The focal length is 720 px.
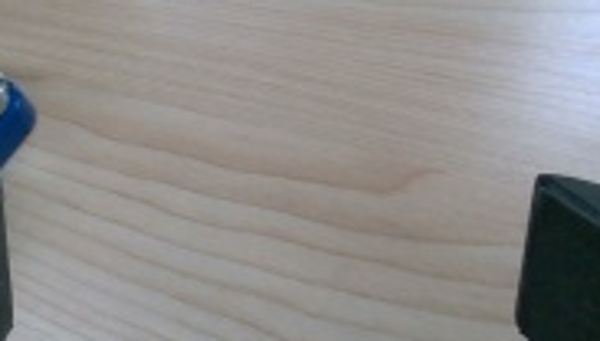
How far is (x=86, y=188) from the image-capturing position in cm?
20.5

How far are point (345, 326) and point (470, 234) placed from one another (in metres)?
0.043

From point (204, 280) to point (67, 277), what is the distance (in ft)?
0.122

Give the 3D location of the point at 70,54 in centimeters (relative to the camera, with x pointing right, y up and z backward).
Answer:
(-8.3, 4.2, -24.9)

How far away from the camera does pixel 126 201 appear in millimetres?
201

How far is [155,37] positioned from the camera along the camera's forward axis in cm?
25.4

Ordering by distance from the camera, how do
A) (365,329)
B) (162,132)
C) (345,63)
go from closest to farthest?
(365,329) < (162,132) < (345,63)

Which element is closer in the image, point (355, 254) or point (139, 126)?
point (355, 254)

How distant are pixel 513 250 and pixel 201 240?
0.080 metres

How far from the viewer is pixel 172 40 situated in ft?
0.828

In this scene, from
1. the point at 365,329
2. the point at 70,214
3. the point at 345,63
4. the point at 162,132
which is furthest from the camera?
the point at 345,63

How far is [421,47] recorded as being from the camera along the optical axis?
0.245m

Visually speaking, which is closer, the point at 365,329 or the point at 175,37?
the point at 365,329

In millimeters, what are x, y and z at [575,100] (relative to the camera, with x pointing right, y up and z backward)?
(81, 21, -226)

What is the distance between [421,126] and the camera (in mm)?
220

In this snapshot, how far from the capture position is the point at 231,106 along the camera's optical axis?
0.228 meters

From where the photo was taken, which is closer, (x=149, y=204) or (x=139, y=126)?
(x=149, y=204)

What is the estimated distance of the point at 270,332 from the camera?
0.172 m

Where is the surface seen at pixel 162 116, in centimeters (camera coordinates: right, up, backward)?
(-4.5, 1.7, -22.6)

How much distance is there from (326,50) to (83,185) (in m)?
0.094

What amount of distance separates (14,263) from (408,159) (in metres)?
0.115

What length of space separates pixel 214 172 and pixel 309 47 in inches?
2.52

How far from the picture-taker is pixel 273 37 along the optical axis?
0.251 metres
